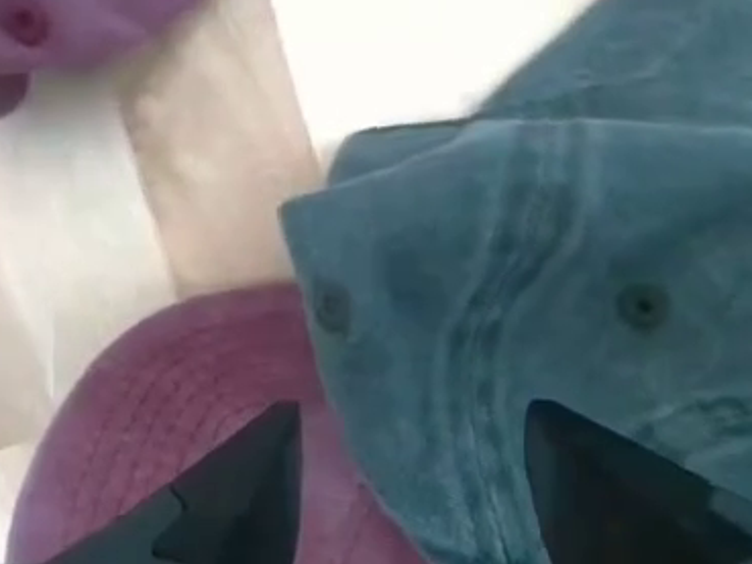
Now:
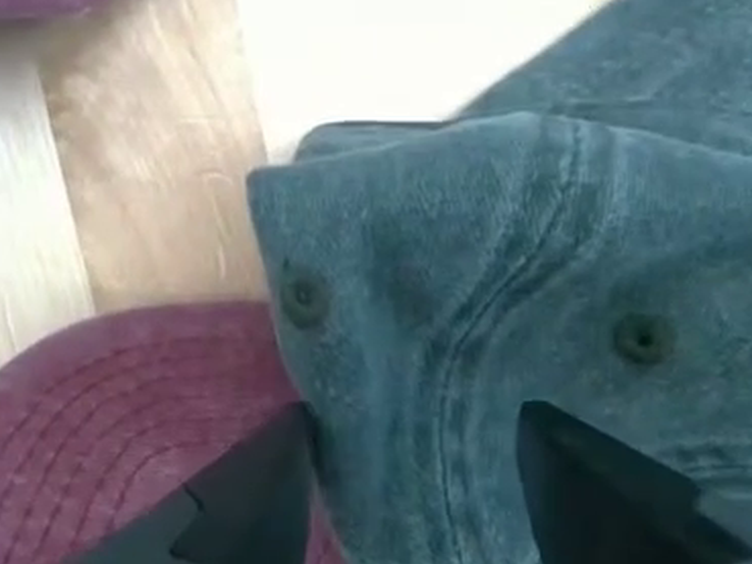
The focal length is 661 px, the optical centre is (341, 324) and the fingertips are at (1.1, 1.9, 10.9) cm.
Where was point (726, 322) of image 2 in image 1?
[717, 284]
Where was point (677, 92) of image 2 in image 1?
[681, 65]
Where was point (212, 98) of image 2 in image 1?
[263, 106]
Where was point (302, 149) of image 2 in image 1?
[338, 159]
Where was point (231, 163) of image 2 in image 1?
[283, 162]
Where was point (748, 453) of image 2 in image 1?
out of view
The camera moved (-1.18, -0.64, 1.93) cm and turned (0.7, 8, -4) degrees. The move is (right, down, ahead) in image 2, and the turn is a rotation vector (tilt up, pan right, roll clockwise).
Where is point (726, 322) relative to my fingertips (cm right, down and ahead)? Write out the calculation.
Same point in image 1: (717, 284)
Lens distortion: small
With the camera's turn undone = (717, 284) rotated by (-0.7, -8, 4) degrees = (605, 316)
Shift in x = 605 - 726 = -121 px
Pixels from centre = 605 - 341 = 264 px
Depth = (focal length * move right - pixels from centre * move ahead) / shift = (661 * (-1.18) - 264 * 1.93) / (-121) = (-779.98 - 509.52) / (-121) = -1289.5 / (-121) = 10.7 cm
Right of the camera = (x - centre x) * depth / focal length = (726 - 341) * 10.7 / 661 = 6.2 cm
Down from the camera = (y - centre y) * depth / focal length = (322 - 324) * 10.7 / 661 = 0.0 cm
From the fingertips = (right, down, depth) - fingertips = (6.2, 0.0, 10.7) - (1.1, 1.9, 10.9) = (5.1, -1.9, -0.2) cm
Between the fingers? no
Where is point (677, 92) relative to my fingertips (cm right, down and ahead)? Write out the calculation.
Same point in image 1: (681, 65)
Lens distortion: small
With the camera's turn undone = (681, 65) rotated by (-0.7, -8, 4) degrees = (586, 109)
Shift in x = 586 - 677 = -91 px
Pixels from centre = 586 - 341 = 245 px
Depth = (focal length * move right - pixels from centre * move ahead) / shift = (661 * (-1.18) - 245 * 1.93) / (-91) = (-779.98 - 472.85) / (-91) = -1252.83 / (-91) = 13.8 cm
Right of the camera ~ 7.2 cm
Down from the camera ~ -4.9 cm
From the fingertips = (right, down, depth) - fingertips = (7.2, -4.9, 13.8) - (1.1, 1.9, 10.9) = (6.1, -6.8, 2.9) cm
Between the fingers? no
